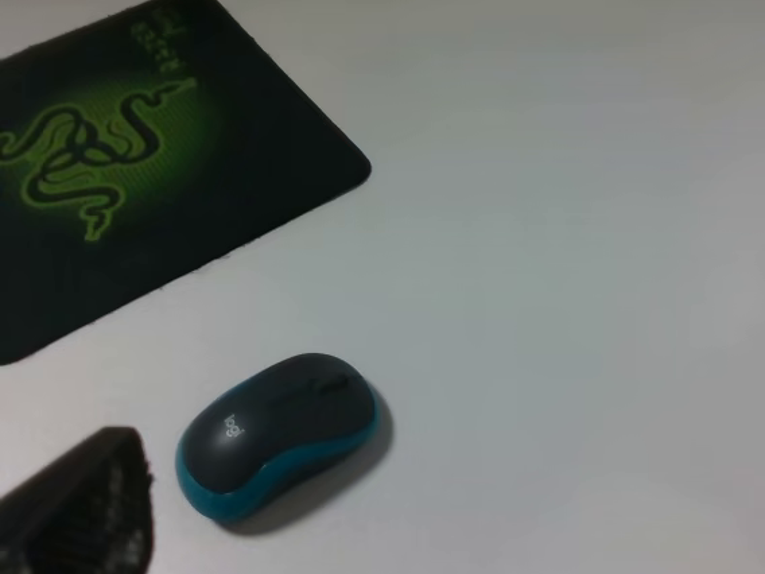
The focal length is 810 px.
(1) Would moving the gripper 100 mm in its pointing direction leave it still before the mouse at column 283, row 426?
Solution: Yep
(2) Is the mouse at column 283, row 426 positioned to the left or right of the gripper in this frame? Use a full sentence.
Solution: Horizontally, the mouse at column 283, row 426 is offset from the gripper to the left.
